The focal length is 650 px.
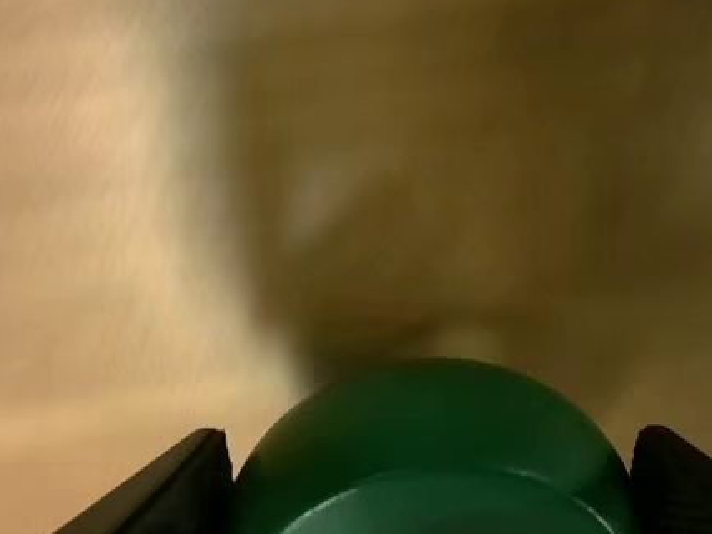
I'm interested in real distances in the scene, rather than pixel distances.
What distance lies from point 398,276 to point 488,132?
0.029 metres

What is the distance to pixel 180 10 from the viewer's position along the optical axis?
0.286ft

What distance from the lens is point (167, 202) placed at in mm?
102

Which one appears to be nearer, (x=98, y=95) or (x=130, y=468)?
(x=98, y=95)

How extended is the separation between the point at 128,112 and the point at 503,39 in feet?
0.176

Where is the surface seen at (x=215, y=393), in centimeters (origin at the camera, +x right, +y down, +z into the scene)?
(-2.5, 2.3, 12.4)

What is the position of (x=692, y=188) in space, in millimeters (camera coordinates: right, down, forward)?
(54, -13, 99)

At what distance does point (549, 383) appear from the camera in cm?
12.2

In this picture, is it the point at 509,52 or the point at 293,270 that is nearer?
the point at 509,52

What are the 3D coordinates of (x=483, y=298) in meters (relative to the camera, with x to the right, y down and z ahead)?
(0.022, 0.005, 0.111)

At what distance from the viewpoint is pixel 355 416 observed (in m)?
0.079

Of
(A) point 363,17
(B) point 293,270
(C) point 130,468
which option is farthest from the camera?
(C) point 130,468

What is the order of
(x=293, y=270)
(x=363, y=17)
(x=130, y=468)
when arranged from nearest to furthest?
(x=363, y=17)
(x=293, y=270)
(x=130, y=468)

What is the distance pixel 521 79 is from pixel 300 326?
2.19 inches

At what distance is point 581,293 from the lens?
110mm

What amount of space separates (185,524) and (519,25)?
0.073m

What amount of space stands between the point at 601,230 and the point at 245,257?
5.8 centimetres

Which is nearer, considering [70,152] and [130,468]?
[70,152]

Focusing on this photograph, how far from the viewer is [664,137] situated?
0.310 ft

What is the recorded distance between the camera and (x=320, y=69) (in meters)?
0.091

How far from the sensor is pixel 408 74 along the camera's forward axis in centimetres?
9.1

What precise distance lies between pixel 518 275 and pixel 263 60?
0.174 ft

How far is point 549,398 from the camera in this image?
8.3 centimetres
